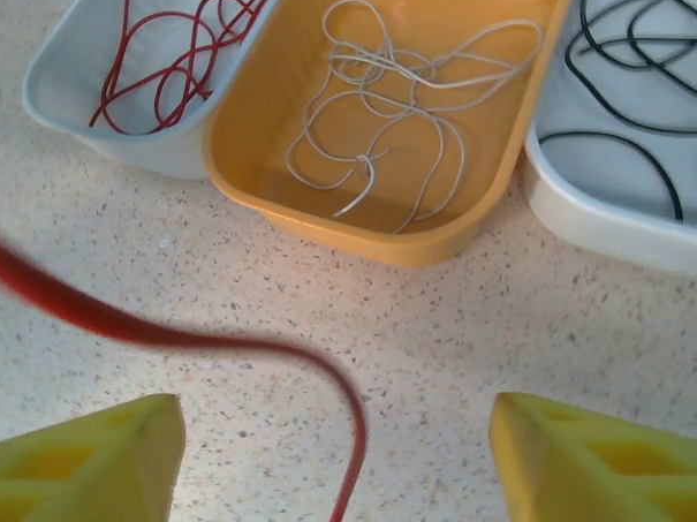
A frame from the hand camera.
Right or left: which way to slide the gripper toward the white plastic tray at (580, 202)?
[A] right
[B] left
A

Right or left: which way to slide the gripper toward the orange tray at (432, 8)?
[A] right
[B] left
A

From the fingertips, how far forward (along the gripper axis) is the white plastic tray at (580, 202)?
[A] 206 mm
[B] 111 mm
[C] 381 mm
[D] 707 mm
B

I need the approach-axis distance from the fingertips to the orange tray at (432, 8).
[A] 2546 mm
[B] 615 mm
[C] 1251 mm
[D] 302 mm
D

